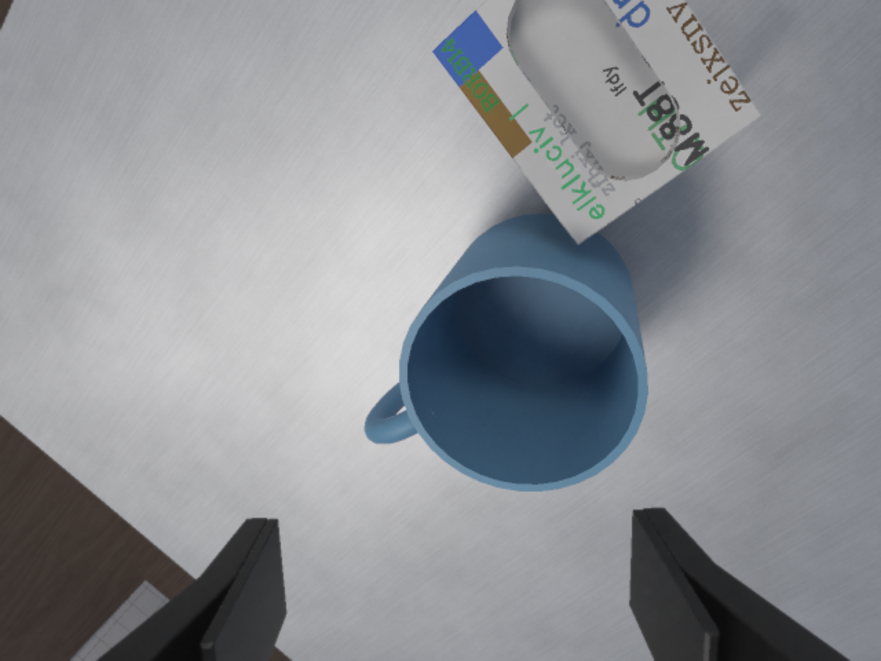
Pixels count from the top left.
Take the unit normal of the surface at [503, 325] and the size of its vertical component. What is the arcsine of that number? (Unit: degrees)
90
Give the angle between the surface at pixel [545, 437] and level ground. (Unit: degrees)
90
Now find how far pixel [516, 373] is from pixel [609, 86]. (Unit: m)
0.14
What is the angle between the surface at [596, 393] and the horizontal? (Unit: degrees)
90
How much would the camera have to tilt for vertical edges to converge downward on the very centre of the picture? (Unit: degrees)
25
